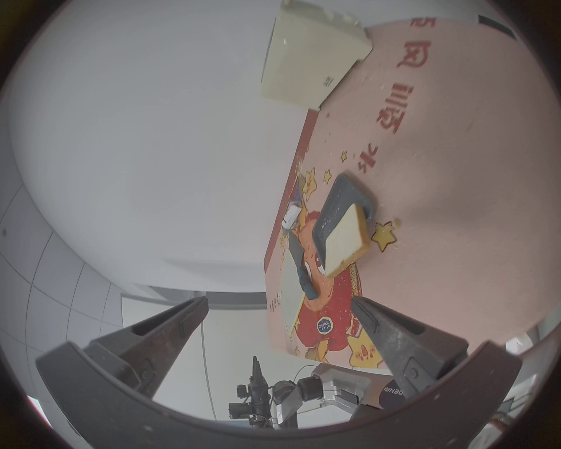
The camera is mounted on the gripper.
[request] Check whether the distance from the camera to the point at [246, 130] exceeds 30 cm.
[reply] Yes.
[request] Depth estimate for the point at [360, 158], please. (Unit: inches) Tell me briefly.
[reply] Looking through the camera, the point at [360, 158] is about 8.1 in away.
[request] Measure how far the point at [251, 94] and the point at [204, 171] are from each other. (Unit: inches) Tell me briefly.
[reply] The point at [251, 94] and the point at [204, 171] are 12.5 in apart.
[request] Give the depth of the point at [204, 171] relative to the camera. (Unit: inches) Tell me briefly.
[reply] The distance from the camera to the point at [204, 171] is 20.7 in.
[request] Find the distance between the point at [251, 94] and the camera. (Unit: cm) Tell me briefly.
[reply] Looking through the camera, the point at [251, 94] is about 35.3 cm away.
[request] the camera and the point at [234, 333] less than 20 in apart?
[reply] No.
